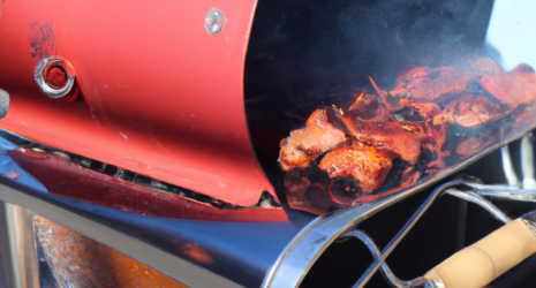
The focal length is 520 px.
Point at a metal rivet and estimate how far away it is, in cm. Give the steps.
Position in the image: (54, 76)
Endpoints: (42, 60), (67, 93)
Apparent span = sqrt((67 - 42)^2 + (93 - 60)^2) = 41 px
Real span: about 4.5 cm
Distance = focal length * real span / apparent span = 520 * 4.5 / 41 = 57.1 cm
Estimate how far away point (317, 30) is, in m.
0.607
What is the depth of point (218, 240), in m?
0.459
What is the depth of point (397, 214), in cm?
47.0
